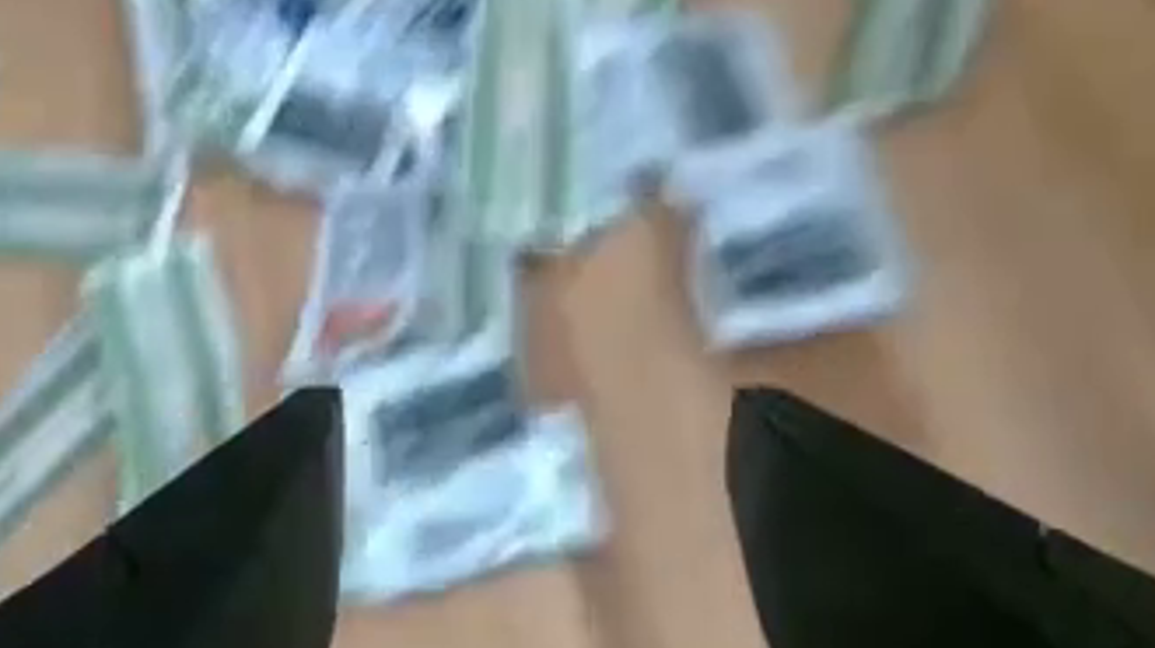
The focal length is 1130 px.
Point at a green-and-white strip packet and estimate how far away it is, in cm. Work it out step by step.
Pixel: (155, 299)
Edge pixels: (107, 379), (238, 354)
Apparent size = √((238 - 107)² + (379 - 354)²) = 133 px
Actual size ≈ 3.5 cm
Depth = focal length × actual size / apparent size = 1130 × 3.5 / 133 = 29.7 cm
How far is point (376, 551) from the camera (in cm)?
25.9
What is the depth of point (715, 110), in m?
0.303
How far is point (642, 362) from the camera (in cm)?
27.5
